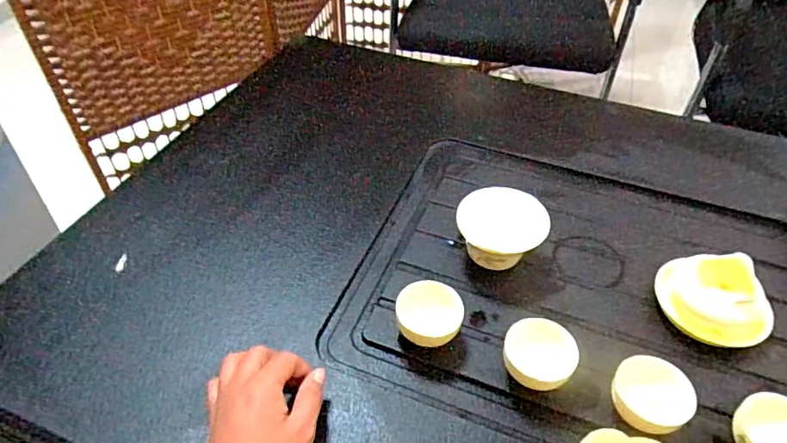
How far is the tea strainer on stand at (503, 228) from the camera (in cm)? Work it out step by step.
Opposite edges: (456, 225), (551, 225)
True size ≈ 9.9 cm
Size in pixels = 551 - 456 = 95 px
Focal length ≈ 530 px
Depth = focal length × true size / size in pixels = 530 × 9.9 / 95 = 55.2 cm
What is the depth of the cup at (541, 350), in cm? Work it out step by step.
Opposite edges: (502, 354), (579, 354)
True size ≈ 6.7 cm
Size in pixels = 579 - 502 = 77 px
Depth = focal length × true size / size in pixels = 530 × 6.7 / 77 = 46.1 cm
